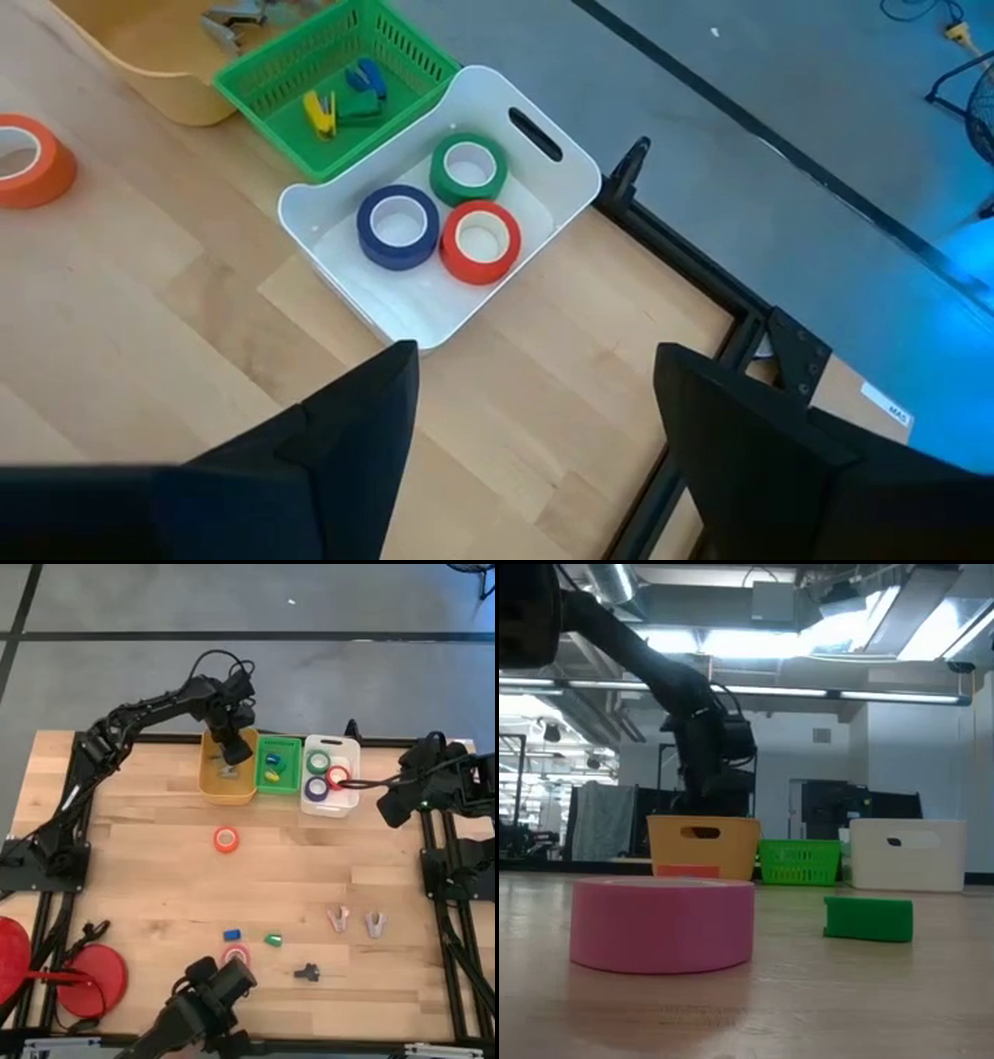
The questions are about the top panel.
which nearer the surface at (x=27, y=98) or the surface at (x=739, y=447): The surface at (x=739, y=447).
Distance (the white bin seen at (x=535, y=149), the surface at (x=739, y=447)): 35 centimetres.
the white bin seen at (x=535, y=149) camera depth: 40 centimetres.
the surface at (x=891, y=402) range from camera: 44 centimetres.
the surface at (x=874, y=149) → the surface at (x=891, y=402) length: 178 centimetres.
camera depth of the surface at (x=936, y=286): 163 centimetres.
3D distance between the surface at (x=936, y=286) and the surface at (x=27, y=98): 219 centimetres.
